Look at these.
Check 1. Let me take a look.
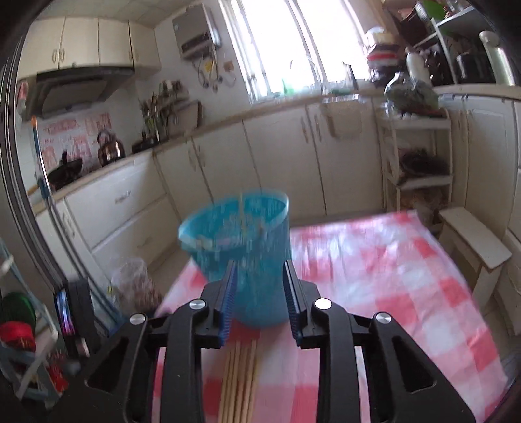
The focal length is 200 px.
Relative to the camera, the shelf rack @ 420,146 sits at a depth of 0.81 meters.
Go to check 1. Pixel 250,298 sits 0.23 meters from the camera.
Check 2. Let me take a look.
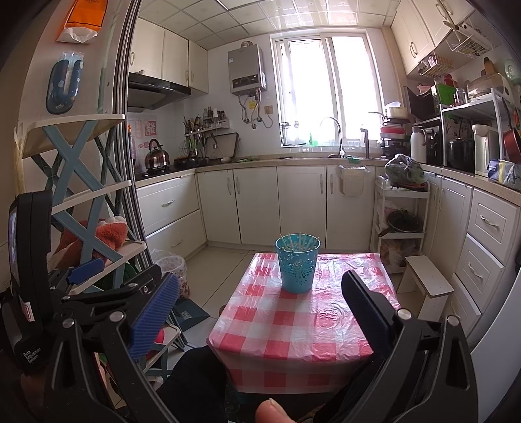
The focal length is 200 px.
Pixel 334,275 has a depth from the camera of 0.67 meters.
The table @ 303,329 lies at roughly 0.46 meters from the camera.
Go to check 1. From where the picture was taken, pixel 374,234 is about 0.38 meters away.
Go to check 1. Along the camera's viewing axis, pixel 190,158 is 1.28 meters out.
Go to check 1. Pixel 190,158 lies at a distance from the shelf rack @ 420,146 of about 1.47 meters.
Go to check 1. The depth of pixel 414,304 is 0.20 meters.
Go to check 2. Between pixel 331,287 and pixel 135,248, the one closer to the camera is pixel 135,248.
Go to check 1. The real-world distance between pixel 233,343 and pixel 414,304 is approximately 0.27 meters.
